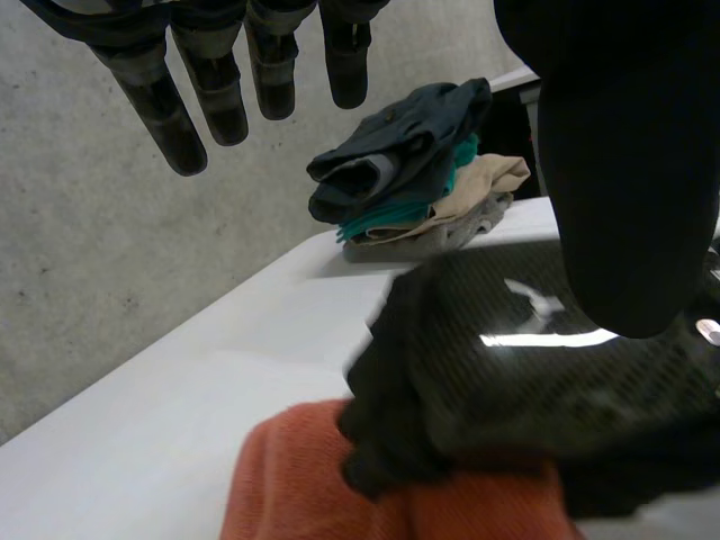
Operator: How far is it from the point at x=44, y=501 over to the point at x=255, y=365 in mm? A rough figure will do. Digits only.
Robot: 220
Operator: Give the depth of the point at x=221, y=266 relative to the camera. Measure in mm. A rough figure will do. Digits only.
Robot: 801
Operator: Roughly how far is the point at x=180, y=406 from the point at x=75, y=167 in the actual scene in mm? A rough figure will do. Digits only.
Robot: 386
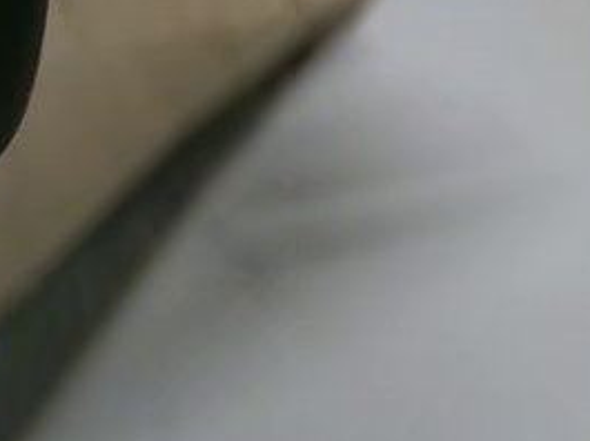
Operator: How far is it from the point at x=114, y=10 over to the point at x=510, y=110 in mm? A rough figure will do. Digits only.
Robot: 200
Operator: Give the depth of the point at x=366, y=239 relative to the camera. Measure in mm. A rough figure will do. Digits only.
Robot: 349
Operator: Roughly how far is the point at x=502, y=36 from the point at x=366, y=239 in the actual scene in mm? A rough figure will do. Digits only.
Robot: 156
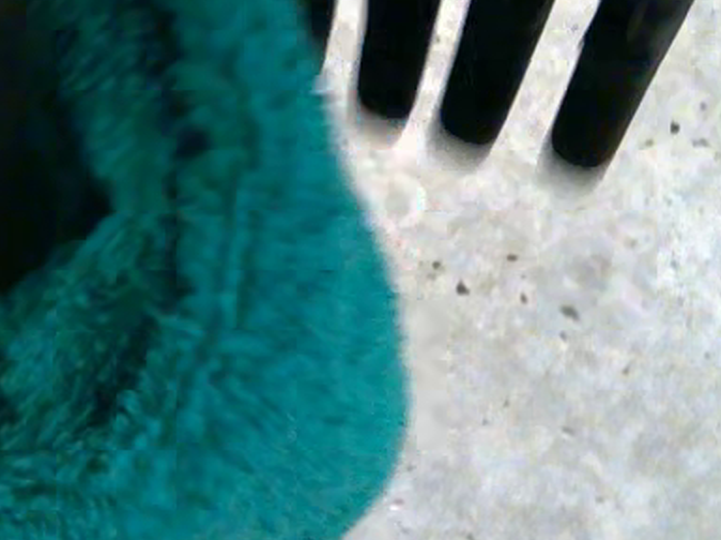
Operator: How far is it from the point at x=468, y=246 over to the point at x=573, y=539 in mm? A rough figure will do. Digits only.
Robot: 210
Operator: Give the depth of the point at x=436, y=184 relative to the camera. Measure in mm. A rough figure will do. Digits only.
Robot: 518
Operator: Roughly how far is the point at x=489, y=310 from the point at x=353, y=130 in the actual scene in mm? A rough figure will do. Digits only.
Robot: 155
